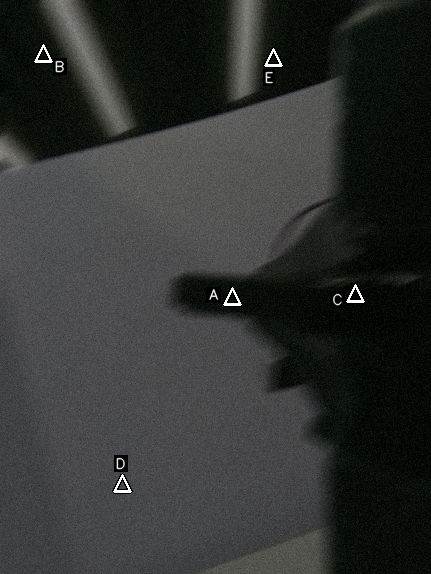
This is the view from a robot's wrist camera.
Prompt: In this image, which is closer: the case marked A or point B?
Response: The case marked A.

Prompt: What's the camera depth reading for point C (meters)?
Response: 0.09 m.

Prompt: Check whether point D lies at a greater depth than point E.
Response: No.

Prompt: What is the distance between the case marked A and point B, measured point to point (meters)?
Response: 2.42 m.

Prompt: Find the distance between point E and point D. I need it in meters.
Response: 2.69 m.

